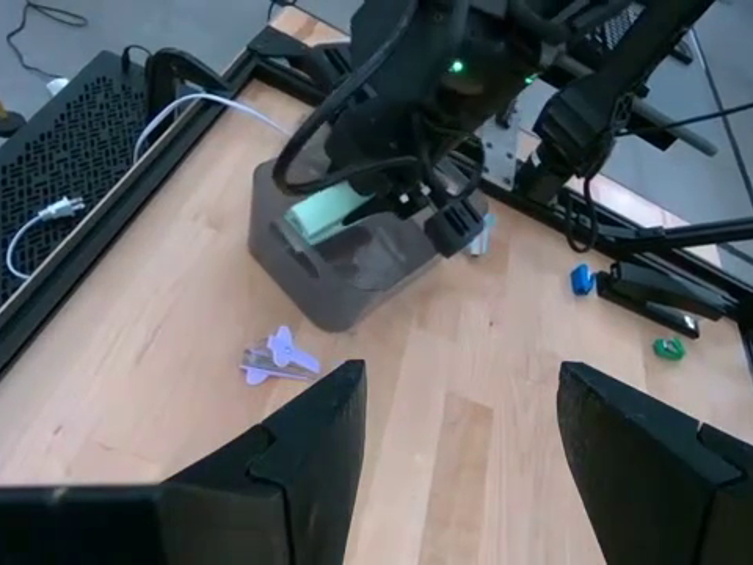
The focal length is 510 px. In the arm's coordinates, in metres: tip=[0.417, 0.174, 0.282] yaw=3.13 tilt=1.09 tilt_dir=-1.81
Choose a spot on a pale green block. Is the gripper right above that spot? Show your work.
Pale green block: at (325, 211)
Spot straight below the gripper: below the picture
Offset right in the picture ≈ -0.005 m
Offset up in the picture ≈ 0.258 m
Picture right, in the arm's axes = (cos(yaw), sin(yaw)) = (cos(3.13), sin(3.13)) = (-1.000, 0.012)
Picture up, in the arm's axes = (-sin(yaw), cos(yaw)) = (-0.012, -1.000)
Move = offset right · picture right + offset up · picture up = -0.005 · (-1.000, 0.012) + 0.258 · (-0.012, -1.000) = (0.002, -0.258) m
Goal = tip + move = (0.417, 0.174) + (0.002, -0.258) = (0.419, -0.084) m
Distance to move = √(0.002² + (-0.258)²) = 0.258 m
Lined up (within 0.02 m)? 0.258 ≥ 0.02, so no
